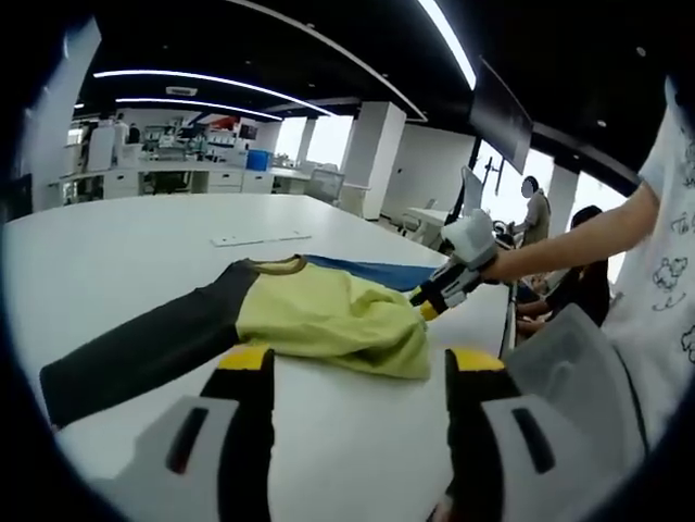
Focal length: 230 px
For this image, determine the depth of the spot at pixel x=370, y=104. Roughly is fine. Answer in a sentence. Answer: The photo places the spot at pixel x=370, y=104 at a depth of 4.3 meters.
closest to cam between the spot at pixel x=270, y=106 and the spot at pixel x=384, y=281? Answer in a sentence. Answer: Of the spot at pixel x=270, y=106 and the spot at pixel x=384, y=281, the shallower in depth is the spot at pixel x=384, y=281.
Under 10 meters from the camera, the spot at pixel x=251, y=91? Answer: yep
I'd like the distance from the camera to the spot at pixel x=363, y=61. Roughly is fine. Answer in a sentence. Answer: The depth of the spot at pixel x=363, y=61 is 2.6 meters.
